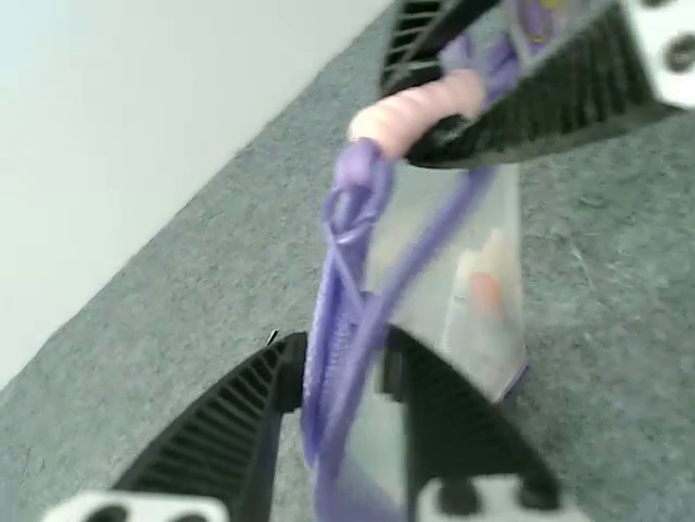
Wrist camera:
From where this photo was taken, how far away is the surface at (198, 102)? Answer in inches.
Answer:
It's 18.2 inches away.
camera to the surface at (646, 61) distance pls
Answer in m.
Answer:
Estimated at 0.082 metres.
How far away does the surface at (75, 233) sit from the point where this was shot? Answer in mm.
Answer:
It's roughly 425 millimetres from the lens.
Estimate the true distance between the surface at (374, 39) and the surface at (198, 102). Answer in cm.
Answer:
approx 17.1 centimetres
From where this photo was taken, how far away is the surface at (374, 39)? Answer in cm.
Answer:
About 43.3 centimetres from the camera.
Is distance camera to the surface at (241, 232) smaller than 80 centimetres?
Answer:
yes
